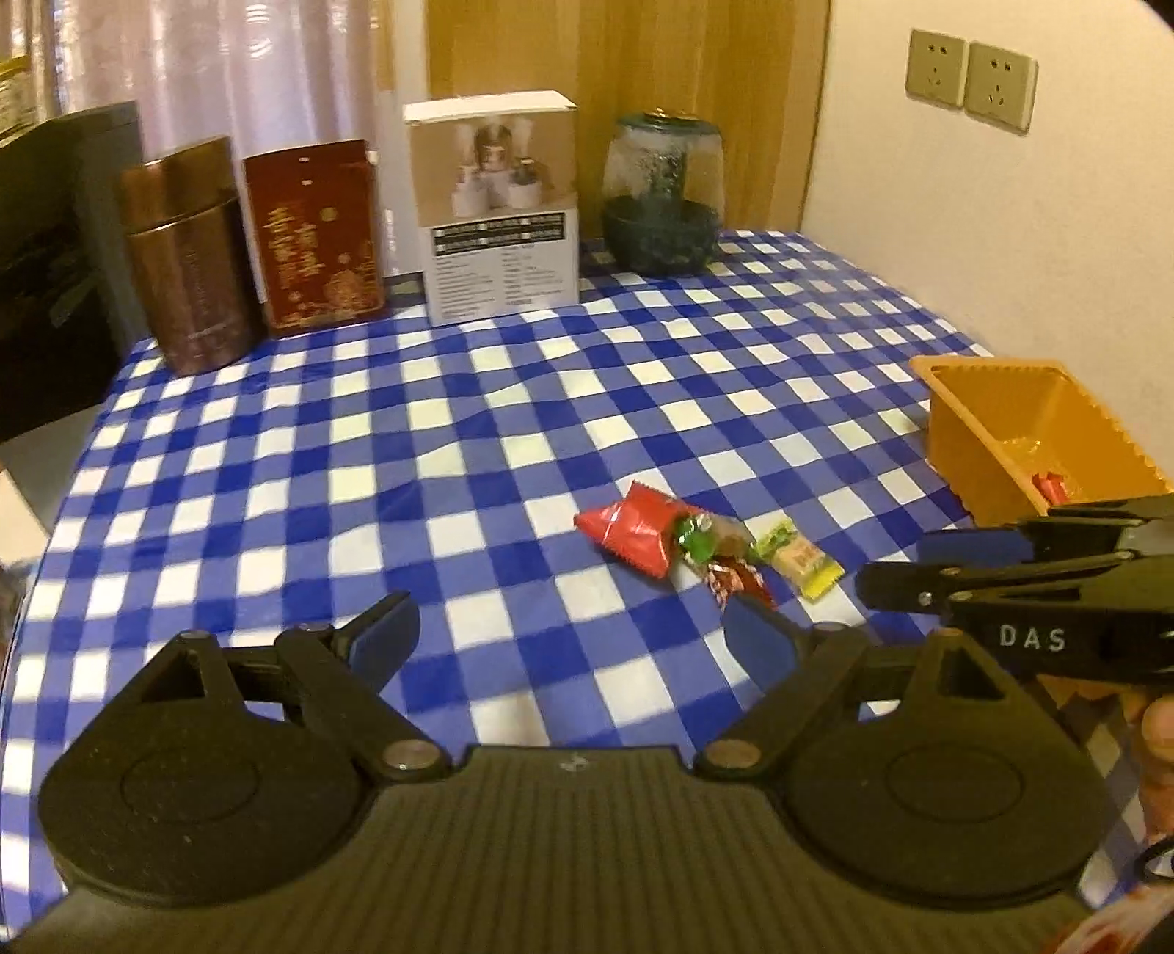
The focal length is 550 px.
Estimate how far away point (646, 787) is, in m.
0.055
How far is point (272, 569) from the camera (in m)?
0.257
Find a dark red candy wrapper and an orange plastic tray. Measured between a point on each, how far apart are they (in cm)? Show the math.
Dark red candy wrapper: pixel (633, 528), depth ≈ 25.1 cm
Orange plastic tray: pixel (1004, 422), depth ≈ 34.0 cm
Gap across the image ≈ 32.8 cm
Depth gap = 34.0 − 25.1 = 8.9 cm
Straight-line distance = √(gap across the image² + depth gap²) = √(32.8² + 8.9²) = 34.0 cm
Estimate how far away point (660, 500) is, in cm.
26.3
